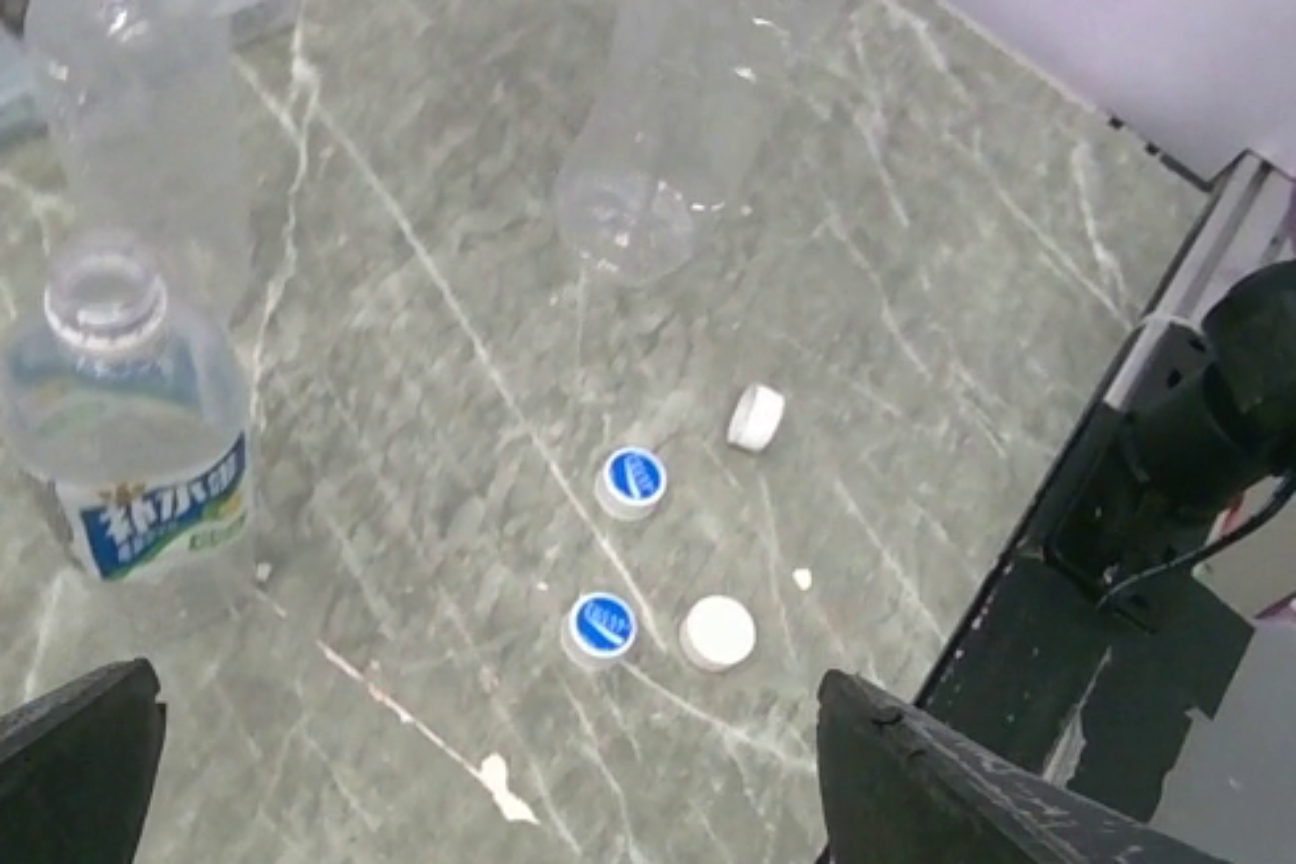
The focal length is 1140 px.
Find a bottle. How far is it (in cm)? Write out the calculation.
Pixel: (127, 27)
Edge pixels: (49, 130), (235, 111)
Size in the image = sqrt((235 - 49)^2 + (130 - 111)^2) = 187 px
Actual size ≈ 6.3 cm
Depth = focal length * actual size / size in the image = 1140 * 6.3 / 187 = 38.4 cm
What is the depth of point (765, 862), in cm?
47.0
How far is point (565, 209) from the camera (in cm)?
57.9
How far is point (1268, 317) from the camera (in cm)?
48.9
